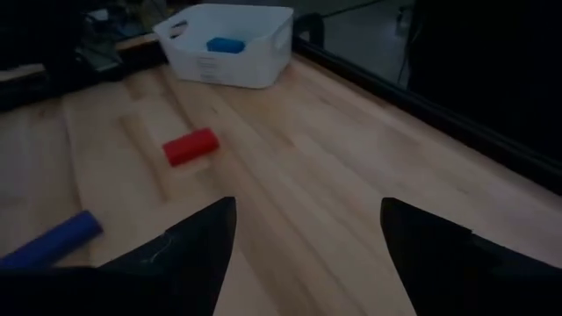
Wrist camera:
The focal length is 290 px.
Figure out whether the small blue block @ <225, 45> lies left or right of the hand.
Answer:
left
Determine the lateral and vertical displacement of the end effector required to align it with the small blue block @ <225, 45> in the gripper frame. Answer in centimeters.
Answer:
11.1 to the left / 6.7 up
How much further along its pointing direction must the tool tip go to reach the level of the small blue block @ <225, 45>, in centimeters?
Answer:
42.7
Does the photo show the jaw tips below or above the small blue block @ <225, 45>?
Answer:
below
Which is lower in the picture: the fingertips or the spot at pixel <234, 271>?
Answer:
the spot at pixel <234, 271>
